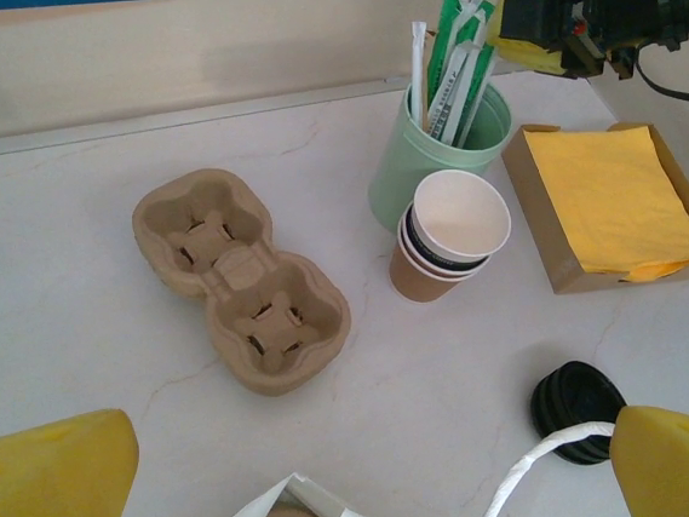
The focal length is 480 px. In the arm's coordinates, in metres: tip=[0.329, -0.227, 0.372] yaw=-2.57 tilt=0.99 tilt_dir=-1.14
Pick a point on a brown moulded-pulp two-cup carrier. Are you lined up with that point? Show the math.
Brown moulded-pulp two-cup carrier: at (276, 316)
Going straight down, the gripper lands at: (283, 506)
Gap right in the picture ≈ -0.019 m
Gap up in the picture ≈ 0.154 m
Picture right, in the arm's axes = (cos(yaw), sin(yaw)) = (cos(-2.57), sin(-2.57)) = (-0.841, -0.541)
Picture up, in the arm's axes = (-sin(yaw), cos(yaw)) = (0.541, -0.841)
Move = gap right × picture right + gap up × picture up = -0.019 × (-0.841, -0.541) + 0.154 × (0.541, -0.841) = (0.099, -0.119) m
New position = tip + move = (0.329, -0.227) + (0.099, -0.119) = (0.428, -0.346) m
Distance to move = √(0.099² + (-0.119)²) = 0.155 m
Lined up (within 0.02 m)? 0.155 ≥ 0.02, so no
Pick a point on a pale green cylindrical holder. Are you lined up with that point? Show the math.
Pale green cylindrical holder: at (414, 154)
Going straight down, the gripper lands at: (283, 506)
Gap right in the picture ≈ 0.089 m
Gap up in the picture ≈ 0.281 m
Picture right, in the arm's axes = (cos(yaw), sin(yaw)) = (cos(-2.57), sin(-2.57)) = (-0.841, -0.541)
Picture up, in the arm's axes = (-sin(yaw), cos(yaw)) = (0.541, -0.841)
Move = gap right × picture right + gap up × picture up = 0.089 × (-0.841, -0.541) + 0.281 × (0.541, -0.841) = (0.077, -0.284) m
New position = tip + move = (0.329, -0.227) + (0.077, -0.284) = (0.406, -0.511) m
Distance to move = √(0.077² + (-0.284)²) = 0.294 m
Lined up (within 0.02 m)? 0.294 ≥ 0.02, so no
